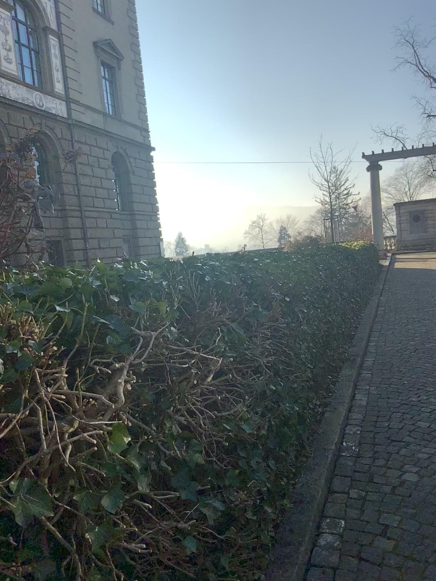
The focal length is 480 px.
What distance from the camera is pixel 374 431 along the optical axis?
12.3ft

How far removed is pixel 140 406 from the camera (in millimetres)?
1559

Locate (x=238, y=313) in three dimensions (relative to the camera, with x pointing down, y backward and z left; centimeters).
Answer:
(15, -248, -11)

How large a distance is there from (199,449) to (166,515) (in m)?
0.31

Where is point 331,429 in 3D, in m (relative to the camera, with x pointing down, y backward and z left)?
(1.15, -3.82, -0.91)

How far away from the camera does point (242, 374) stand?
2.34 meters

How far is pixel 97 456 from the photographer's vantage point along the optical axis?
4.39 ft

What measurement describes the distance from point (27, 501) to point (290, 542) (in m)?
1.74

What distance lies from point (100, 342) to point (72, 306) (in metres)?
0.13

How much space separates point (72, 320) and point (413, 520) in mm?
2240

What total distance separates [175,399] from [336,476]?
1.89 metres

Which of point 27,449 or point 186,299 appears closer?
point 27,449

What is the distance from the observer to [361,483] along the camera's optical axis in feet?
9.80

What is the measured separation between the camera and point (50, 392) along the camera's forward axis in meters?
1.15

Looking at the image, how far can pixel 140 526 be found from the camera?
4.48 feet

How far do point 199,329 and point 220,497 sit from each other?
2.25ft

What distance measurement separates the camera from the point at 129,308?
1585mm

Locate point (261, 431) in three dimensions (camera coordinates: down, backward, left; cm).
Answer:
(70, -228, -21)

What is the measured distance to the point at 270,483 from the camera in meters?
2.43
